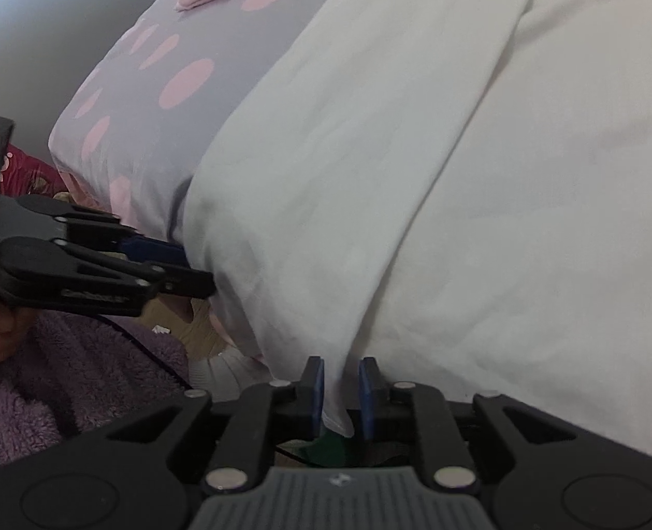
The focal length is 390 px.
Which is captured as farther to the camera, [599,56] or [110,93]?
[110,93]

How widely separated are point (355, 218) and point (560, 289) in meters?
0.101

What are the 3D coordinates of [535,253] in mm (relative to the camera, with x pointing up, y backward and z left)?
(5, -150, -90)

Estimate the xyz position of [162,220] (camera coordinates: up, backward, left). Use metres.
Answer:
(0.035, -0.286, 0.129)

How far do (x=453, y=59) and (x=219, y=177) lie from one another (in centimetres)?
16.7

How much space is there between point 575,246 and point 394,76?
144 millimetres

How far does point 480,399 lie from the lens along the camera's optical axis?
0.085 metres

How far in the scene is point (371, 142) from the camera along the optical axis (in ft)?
0.664

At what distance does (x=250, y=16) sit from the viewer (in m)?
0.364

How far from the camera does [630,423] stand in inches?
4.24

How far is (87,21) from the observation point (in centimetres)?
114.4

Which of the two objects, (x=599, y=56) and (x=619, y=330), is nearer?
(x=619, y=330)

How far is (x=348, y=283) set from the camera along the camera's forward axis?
0.178 metres

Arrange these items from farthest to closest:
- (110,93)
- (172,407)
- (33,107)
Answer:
(33,107) > (110,93) > (172,407)

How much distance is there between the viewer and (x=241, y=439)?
6.9 centimetres

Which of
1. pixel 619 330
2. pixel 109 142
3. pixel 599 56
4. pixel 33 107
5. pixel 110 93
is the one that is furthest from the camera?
pixel 33 107

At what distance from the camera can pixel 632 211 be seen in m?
0.134

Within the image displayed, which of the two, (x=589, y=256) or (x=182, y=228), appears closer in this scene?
(x=589, y=256)

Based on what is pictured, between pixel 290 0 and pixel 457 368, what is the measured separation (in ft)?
1.274

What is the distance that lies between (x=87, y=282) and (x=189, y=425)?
136mm

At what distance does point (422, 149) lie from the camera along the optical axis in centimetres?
18.0

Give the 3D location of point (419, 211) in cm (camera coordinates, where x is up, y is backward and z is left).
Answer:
(2.5, -17.3, -4.2)

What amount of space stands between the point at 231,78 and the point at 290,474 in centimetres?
34.2
